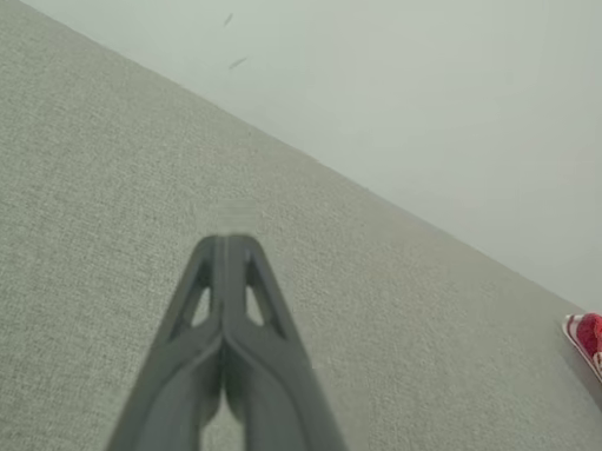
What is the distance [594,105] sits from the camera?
0.679 meters

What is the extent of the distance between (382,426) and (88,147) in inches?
8.67

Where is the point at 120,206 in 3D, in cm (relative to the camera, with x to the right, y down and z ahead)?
(-9.5, -1.0, 29.3)

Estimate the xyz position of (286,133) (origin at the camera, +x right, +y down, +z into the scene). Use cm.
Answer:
(-1.6, -10.5, 65.2)

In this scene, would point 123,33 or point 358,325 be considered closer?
point 358,325

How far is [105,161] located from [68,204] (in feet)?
0.159

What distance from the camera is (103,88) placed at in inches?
14.63

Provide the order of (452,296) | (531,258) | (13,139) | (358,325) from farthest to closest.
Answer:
(531,258) → (452,296) → (358,325) → (13,139)

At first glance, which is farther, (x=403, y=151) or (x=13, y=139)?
(x=403, y=151)

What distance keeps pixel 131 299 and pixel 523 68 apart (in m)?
0.541

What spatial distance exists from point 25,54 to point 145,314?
0.206 metres

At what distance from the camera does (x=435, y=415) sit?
33.4cm

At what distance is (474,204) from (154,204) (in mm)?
519

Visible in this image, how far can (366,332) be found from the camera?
34.9cm

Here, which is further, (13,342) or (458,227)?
(458,227)

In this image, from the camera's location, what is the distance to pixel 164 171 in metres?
0.340

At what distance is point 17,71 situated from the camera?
32.4 centimetres

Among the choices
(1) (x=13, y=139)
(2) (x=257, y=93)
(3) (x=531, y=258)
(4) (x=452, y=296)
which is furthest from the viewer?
(3) (x=531, y=258)

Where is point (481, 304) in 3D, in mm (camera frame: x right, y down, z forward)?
(149, 66, 494)

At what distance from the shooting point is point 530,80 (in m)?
0.653

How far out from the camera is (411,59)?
2.042 feet

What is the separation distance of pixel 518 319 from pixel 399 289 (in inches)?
6.63

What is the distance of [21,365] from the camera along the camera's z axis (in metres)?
0.199
